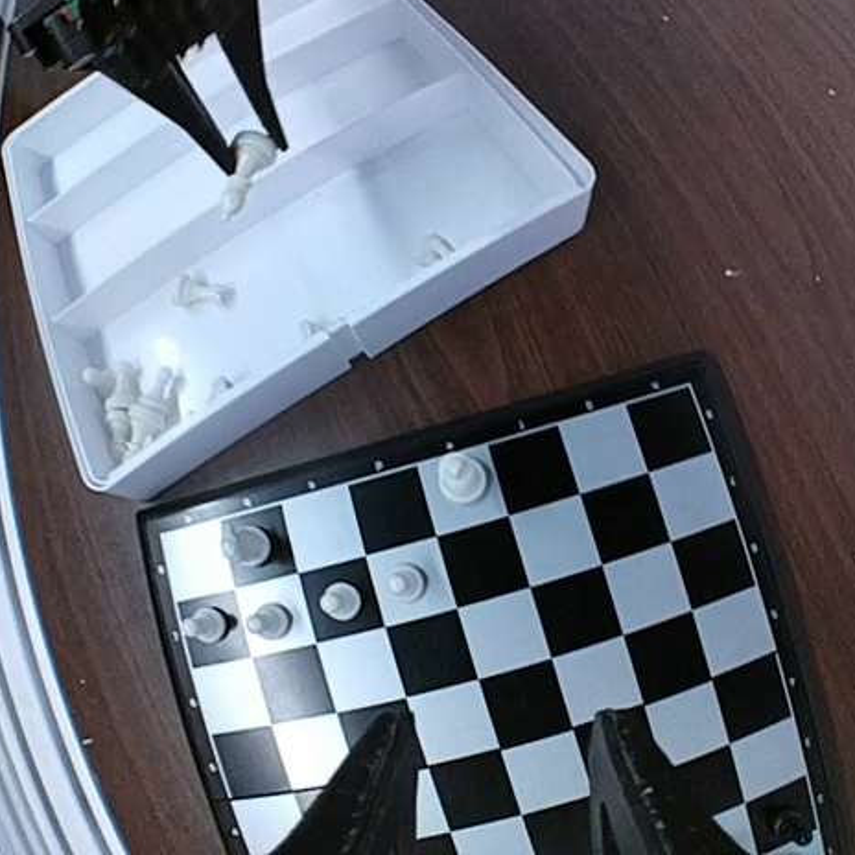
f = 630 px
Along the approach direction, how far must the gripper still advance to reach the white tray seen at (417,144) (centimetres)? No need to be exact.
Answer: 29
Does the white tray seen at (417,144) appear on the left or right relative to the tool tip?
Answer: left
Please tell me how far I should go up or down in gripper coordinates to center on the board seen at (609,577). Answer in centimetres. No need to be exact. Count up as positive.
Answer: -8
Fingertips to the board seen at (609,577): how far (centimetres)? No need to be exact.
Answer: 17
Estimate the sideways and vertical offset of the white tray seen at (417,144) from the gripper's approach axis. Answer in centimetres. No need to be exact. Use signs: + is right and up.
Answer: [-5, 9]
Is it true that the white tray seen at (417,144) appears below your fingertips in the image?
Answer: no
